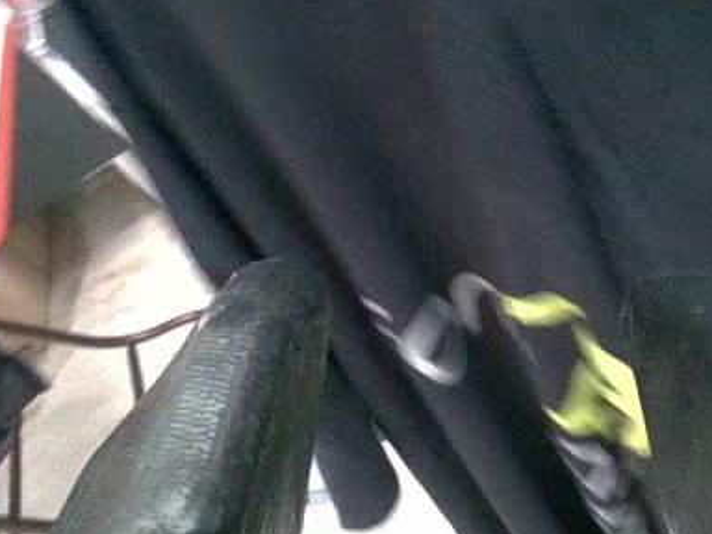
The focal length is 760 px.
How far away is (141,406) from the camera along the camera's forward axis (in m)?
0.07

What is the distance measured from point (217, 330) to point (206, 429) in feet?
0.05

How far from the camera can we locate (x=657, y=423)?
88 mm

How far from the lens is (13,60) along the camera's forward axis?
0.84 m

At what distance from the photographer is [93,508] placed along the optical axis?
60 mm

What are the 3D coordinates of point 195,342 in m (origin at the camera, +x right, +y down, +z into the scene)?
(-0.015, 0.007, 0.075)

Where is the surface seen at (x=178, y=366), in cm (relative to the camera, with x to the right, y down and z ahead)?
(-1.6, 0.9, 7.2)

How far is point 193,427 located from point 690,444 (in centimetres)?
5.0

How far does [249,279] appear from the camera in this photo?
0.09 metres

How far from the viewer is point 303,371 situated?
77 millimetres

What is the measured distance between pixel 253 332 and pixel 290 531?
0.02 meters

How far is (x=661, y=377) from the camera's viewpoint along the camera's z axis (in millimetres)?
85

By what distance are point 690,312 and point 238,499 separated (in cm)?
5.2

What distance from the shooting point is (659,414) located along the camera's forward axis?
0.09 meters

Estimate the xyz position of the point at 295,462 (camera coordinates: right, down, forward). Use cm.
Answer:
(-0.6, 1.9, 7.5)

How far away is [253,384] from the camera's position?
2.65 inches
